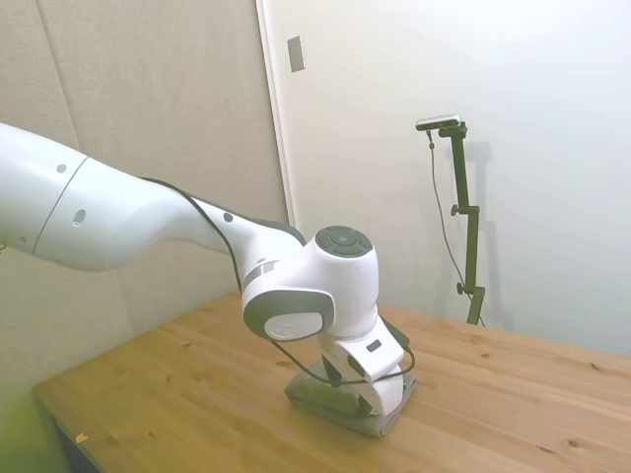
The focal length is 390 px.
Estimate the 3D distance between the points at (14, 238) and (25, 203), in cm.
3.9
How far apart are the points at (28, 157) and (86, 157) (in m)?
0.050
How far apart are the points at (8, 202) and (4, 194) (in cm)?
0.7
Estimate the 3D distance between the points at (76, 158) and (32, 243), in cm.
8.7
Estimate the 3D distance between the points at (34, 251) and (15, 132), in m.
0.107
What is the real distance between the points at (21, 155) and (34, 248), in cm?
8.4
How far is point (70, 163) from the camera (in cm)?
35.4
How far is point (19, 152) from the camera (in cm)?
33.2
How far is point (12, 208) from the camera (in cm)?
32.7
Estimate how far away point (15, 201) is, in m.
0.326
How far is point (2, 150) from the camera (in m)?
0.326
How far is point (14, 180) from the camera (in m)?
0.324
